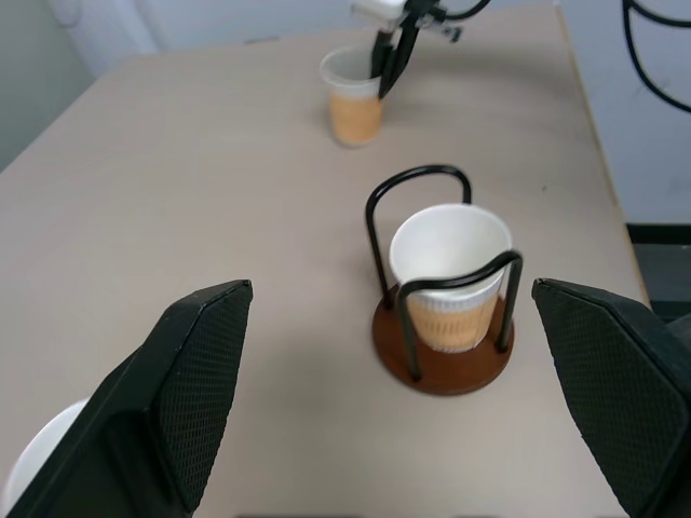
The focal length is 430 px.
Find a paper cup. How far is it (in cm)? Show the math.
Pixel: (353, 92)
Edge pixels: (331, 101), (378, 91)
Size in the image = sqrt((378 - 331)**2 + (101 - 91)**2) = 48 px
Actual size ~ 5.0 cm
Distance = focal length * actual size / size in the image = 430 * 5.0 / 48 = 44.8 cm
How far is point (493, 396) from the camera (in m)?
0.281
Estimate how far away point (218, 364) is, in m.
0.080
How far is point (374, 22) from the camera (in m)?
0.372
